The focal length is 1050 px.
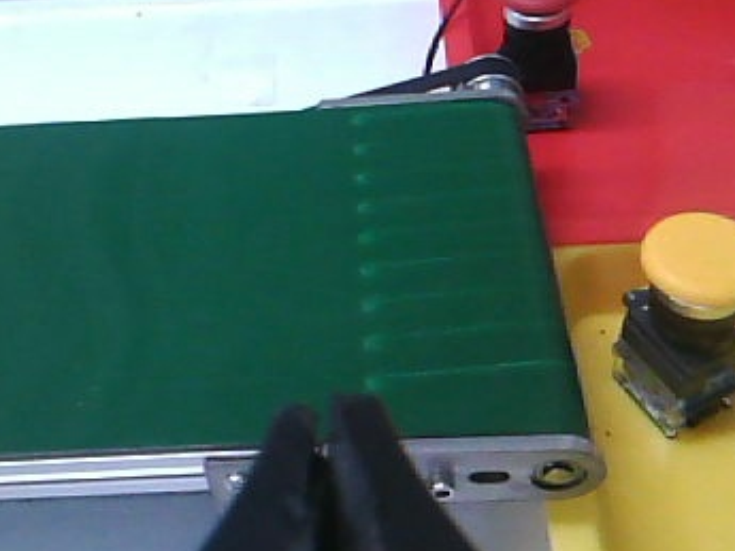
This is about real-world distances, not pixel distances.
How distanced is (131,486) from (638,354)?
17.8 centimetres

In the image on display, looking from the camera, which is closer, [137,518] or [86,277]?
[86,277]

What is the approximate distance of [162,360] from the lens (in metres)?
0.327

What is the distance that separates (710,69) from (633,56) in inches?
1.42

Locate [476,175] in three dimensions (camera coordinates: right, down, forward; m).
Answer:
(0.039, -0.036, 0.374)

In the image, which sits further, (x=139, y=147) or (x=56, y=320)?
(x=139, y=147)

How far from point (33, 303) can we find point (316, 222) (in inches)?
3.88

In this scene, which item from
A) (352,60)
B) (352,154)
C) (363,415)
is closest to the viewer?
(363,415)

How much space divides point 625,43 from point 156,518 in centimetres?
32.6

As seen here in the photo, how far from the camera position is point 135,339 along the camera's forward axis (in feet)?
1.092

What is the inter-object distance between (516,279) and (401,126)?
3.27 inches

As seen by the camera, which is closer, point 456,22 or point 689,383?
point 689,383

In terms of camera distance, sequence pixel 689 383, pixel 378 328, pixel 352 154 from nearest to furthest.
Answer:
pixel 378 328 → pixel 689 383 → pixel 352 154

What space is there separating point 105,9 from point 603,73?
273 millimetres

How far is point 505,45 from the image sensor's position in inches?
17.98

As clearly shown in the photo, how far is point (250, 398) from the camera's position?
0.317 meters

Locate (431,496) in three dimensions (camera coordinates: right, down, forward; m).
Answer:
(0.005, 0.018, 0.090)

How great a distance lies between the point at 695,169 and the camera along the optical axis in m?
0.468

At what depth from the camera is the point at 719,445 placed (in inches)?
14.82

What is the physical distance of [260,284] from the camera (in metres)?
0.346

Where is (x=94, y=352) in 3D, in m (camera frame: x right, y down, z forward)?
(-0.086, 0.024, 0.330)

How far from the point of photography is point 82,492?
0.314m

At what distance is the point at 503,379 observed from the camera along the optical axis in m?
0.318
